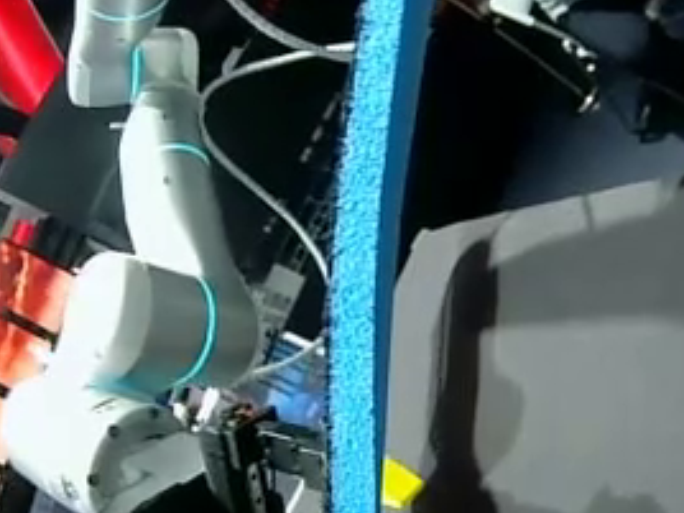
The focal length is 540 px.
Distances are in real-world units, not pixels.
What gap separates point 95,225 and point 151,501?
2.281 meters

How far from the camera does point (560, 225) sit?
57.6 centimetres

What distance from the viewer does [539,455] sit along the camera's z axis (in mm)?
421

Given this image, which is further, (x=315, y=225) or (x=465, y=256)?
(x=315, y=225)

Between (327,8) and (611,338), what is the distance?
2460 millimetres

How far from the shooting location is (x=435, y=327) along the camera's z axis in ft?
2.492

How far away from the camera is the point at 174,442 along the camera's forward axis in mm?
301

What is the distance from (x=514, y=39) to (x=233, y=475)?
239.6 cm

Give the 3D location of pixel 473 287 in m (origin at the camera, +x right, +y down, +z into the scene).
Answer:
(0.176, 0.039, 0.710)

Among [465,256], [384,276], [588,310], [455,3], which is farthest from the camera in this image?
[455,3]

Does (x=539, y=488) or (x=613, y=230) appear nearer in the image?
(x=539, y=488)

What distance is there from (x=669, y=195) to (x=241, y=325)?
39.6 centimetres

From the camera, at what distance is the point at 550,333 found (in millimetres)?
502

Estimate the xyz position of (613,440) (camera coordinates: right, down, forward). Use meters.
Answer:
(0.204, 0.134, 0.352)

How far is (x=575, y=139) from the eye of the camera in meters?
2.194

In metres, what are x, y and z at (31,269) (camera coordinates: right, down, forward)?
(-3.466, 0.028, 5.347)

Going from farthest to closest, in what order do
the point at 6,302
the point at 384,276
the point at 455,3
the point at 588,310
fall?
the point at 6,302
the point at 455,3
the point at 588,310
the point at 384,276

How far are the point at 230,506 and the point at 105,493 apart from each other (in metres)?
0.100

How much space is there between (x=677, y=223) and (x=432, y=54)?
93.37 inches

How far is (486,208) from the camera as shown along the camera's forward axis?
2581 millimetres

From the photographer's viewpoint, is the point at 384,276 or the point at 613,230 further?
the point at 613,230

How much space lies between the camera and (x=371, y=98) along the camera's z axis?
0.070m

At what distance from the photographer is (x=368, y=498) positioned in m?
0.065
